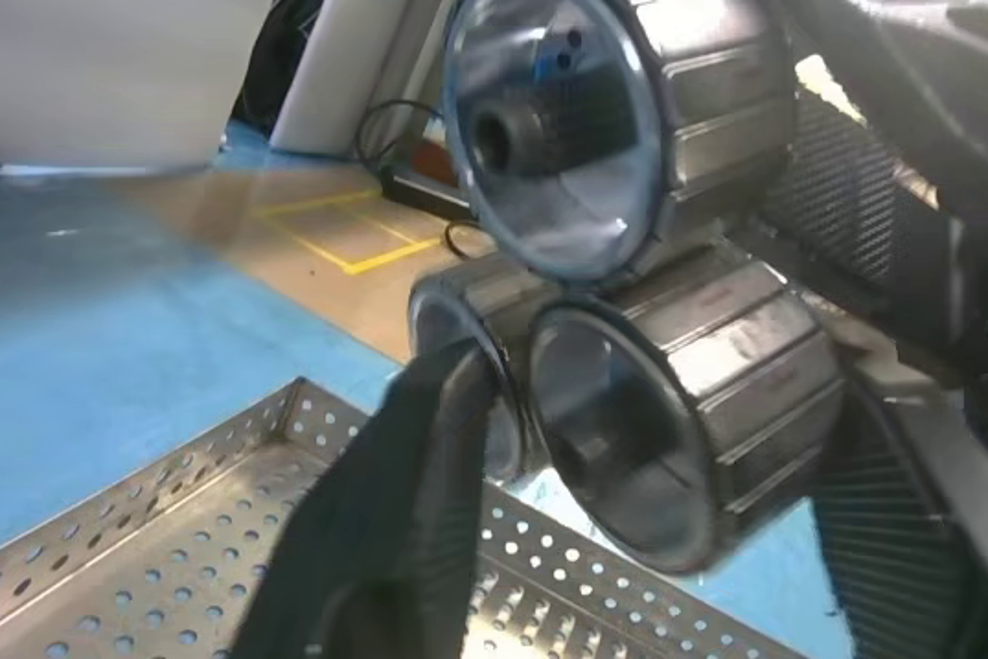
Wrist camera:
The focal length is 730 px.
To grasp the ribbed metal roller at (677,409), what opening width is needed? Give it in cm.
3.7cm

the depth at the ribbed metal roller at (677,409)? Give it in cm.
7.4cm

